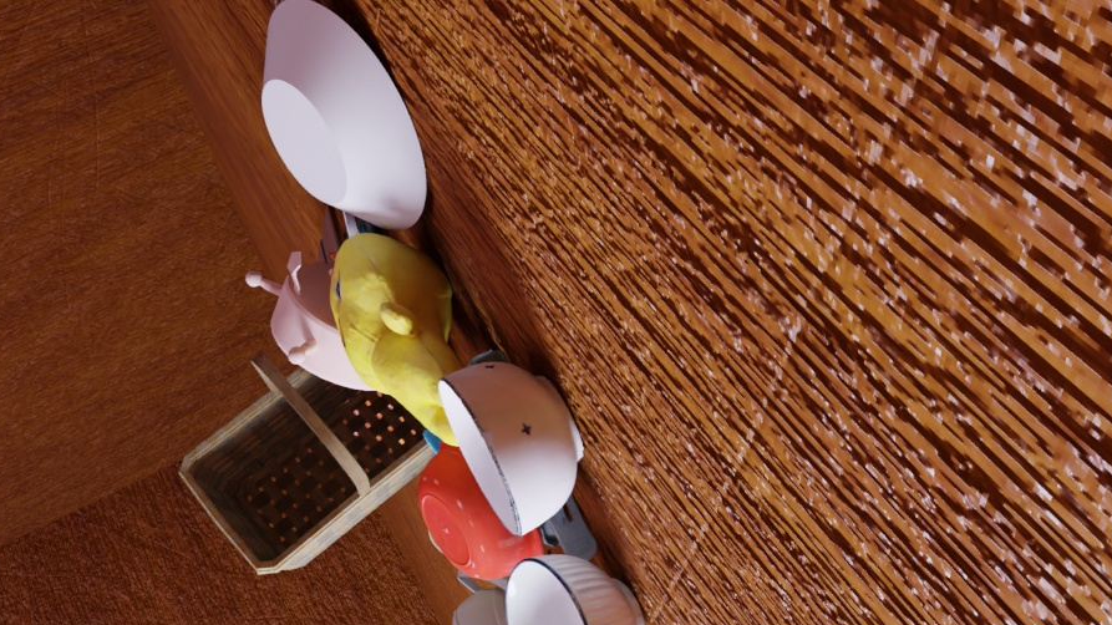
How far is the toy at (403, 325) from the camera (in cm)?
85.3
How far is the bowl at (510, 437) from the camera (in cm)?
73.1
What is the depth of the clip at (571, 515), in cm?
84.2
